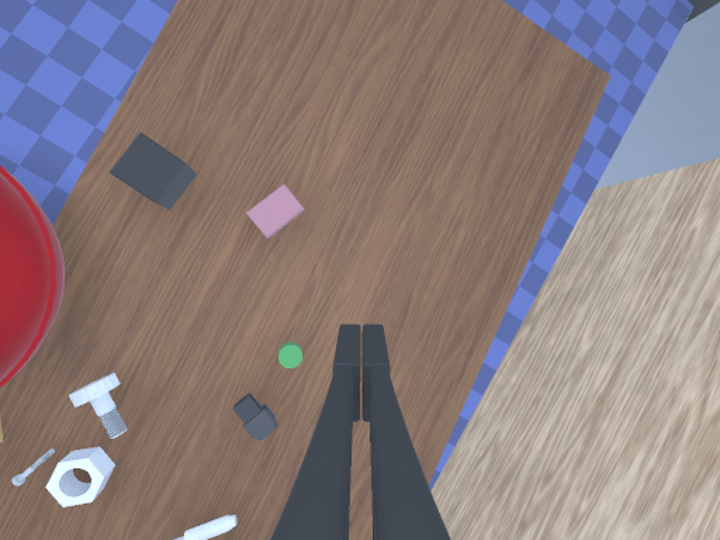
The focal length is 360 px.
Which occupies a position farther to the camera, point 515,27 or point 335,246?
point 515,27

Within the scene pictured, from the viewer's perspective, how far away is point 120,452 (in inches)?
10.91

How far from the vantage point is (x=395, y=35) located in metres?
0.314

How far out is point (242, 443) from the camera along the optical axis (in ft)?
0.964

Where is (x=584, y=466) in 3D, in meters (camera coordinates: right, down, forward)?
(0.289, 0.253, 0.467)

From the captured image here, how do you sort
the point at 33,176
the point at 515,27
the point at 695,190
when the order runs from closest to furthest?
1. the point at 33,176
2. the point at 515,27
3. the point at 695,190

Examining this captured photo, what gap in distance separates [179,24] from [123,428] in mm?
308

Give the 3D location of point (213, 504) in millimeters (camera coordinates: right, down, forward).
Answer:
(-118, 188, 290)

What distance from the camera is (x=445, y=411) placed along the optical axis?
0.326m

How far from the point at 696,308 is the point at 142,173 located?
61.3 centimetres

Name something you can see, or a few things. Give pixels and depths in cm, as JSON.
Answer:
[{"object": "cube", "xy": [153, 172], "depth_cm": 24.8}, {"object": "nut", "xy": [75, 487], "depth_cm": 26.5}, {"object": "bolt", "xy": [101, 404], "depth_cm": 25.7}, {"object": "plug", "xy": [255, 416], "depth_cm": 28.1}, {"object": "block", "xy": [274, 211], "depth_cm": 28.2}, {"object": "cap", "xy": [290, 355], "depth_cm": 28.8}]

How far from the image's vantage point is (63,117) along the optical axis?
268mm

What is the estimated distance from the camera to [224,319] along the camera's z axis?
29.0 centimetres

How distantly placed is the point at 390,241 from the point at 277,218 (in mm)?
97

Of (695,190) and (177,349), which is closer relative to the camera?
(177,349)

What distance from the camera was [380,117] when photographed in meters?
0.312

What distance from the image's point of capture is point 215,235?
288mm

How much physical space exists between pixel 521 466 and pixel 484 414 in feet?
0.445
